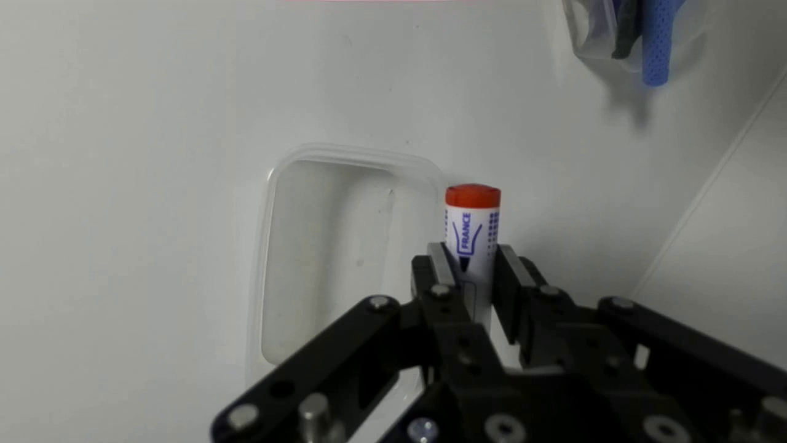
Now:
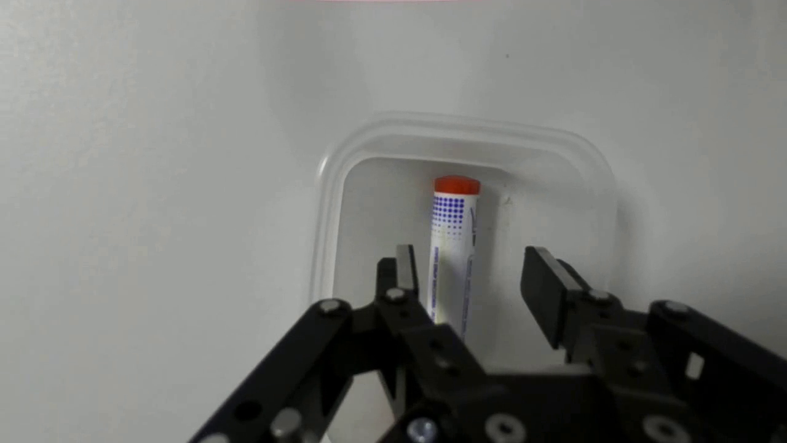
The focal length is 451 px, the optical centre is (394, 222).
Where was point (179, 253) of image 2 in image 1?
[154, 233]
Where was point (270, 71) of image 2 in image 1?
[220, 102]
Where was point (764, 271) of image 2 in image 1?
[560, 235]
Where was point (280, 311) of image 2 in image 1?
[229, 272]
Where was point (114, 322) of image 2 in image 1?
[105, 283]
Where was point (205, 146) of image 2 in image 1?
[172, 156]
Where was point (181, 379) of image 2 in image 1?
[157, 322]
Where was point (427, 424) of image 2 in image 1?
on the gripper
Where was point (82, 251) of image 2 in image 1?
[80, 233]
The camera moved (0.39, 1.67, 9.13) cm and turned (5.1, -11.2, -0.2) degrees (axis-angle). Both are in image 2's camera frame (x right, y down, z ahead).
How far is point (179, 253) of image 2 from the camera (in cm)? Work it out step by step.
Same point in image 1: (154, 233)
Lens distortion: small
Without the rotation = (154, 233) rotated by (-5.1, 11.2, 0.2) degrees = (257, 270)
Parallax in x = 257 - 179 = 78 px
Pixels from centre = 257 - 394 = -137 px
Depth = (focal length * move right - pixels from centre * move ahead) / parallax = (451 * 0.39 - (-137) * 9.13) / 78 = (175.89 - (-1250.81)) / 78 = 1426.7 / 78 = 18.3 cm
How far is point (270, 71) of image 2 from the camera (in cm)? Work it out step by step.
Same point in image 1: (220, 102)
Lens distortion: small
Without the rotation = (220, 102) rotated by (-5.1, 11.2, 0.2) degrees = (318, 149)
Parallax in y = 149 - 71 = 78 px
Pixels from centre = 149 - 222 = -73 px
Depth = (focal length * move down - pixels from centre * move ahead) / parallax = (451 * 1.67 - (-73) * 9.13) / 78 = (753.17 - (-666.49)) / 78 = 1419.66 / 78 = 18.2 cm
